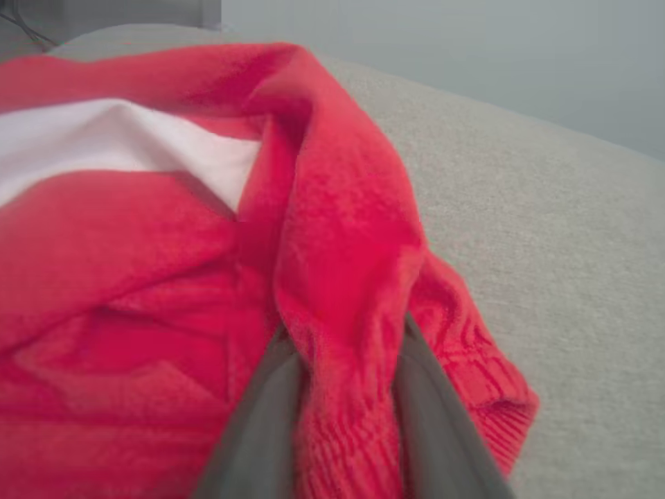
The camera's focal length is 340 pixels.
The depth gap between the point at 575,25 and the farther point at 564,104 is 0.094 m.
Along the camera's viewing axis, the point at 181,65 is 0.146 m out.
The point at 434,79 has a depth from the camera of 0.562 m.
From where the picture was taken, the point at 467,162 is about 0.194 m away.
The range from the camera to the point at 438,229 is 0.153 m.
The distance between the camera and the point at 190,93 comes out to 0.147 m.
